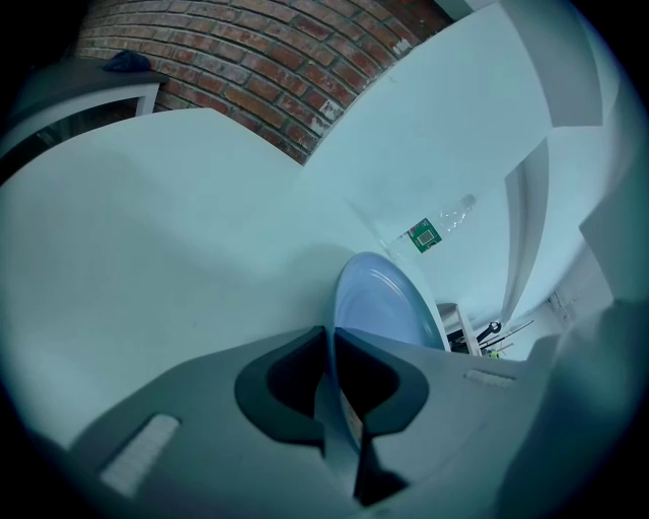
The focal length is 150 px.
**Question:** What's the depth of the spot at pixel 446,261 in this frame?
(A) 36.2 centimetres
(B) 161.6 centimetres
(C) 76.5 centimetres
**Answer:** C

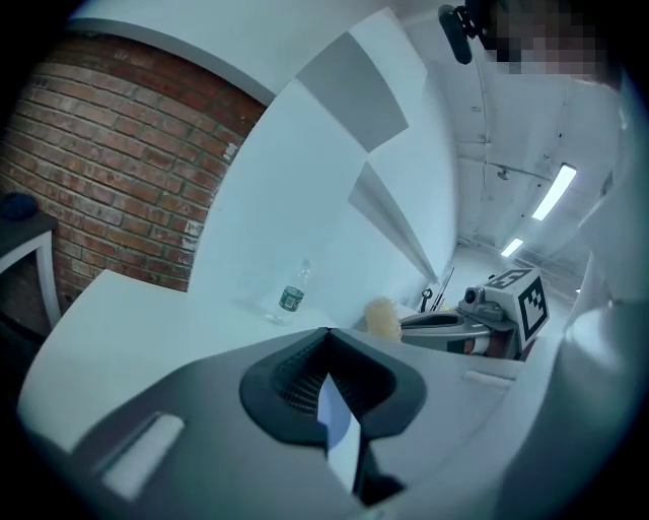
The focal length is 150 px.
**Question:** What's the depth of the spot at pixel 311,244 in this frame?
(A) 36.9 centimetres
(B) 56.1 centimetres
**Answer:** B

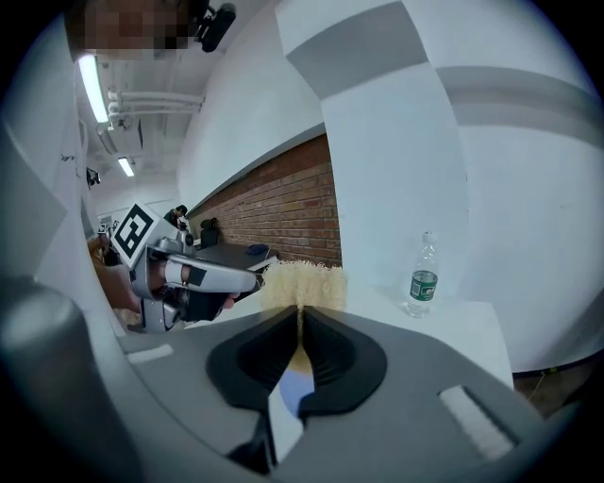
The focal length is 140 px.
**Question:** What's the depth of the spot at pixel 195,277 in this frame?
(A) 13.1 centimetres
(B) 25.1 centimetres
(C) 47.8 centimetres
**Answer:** A

